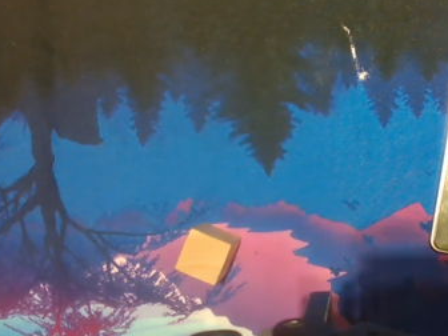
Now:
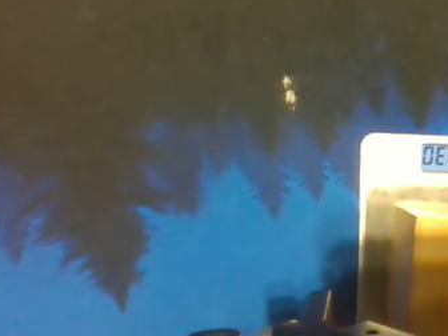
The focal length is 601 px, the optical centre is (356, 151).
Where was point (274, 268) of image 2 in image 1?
[379, 162]
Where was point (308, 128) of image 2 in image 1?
[418, 61]
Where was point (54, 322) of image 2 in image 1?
[219, 176]
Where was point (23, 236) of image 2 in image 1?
[205, 112]
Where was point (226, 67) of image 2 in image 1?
[363, 7]
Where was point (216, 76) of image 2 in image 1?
[355, 13]
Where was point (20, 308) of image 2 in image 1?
[197, 163]
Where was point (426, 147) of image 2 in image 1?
out of view
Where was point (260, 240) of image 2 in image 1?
[372, 140]
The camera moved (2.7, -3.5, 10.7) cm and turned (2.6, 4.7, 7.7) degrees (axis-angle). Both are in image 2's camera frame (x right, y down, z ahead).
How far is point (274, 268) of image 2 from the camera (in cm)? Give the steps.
Match in image 1: (379, 162)
Lens distortion: small
Without the rotation = (379, 162) rotated by (-2.6, -4.7, -7.7) degrees = (333, 189)
Parallax in y = 189 - 268 = -79 px
Pixels from centre = 189 - 151 = 38 px
Depth = (focal length * move down - pixels from centre * move ahead) / parallax = (601 * (-3.5) - 38 * 10.7) / (-79) = (-2103.5 - 406.6) / (-79) = -2510.1 / (-79) = 31.8 cm
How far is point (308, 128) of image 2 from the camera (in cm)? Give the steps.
Match in image 1: (418, 61)
Lens distortion: small
Without the rotation = (418, 61) rotated by (-2.6, -4.7, -7.7) degrees = (358, 85)
Parallax in x = 358 - 308 = 50 px
Pixels from centre = 358 - 356 = 2 px
Depth = (focal length * move right - pixels from centre * move ahead) / parallax = (601 * 2.7 - 2 * 10.7) / 50 = (1622.7 - 21.4) / 50 = 1601.3 / 50 = 32.0 cm
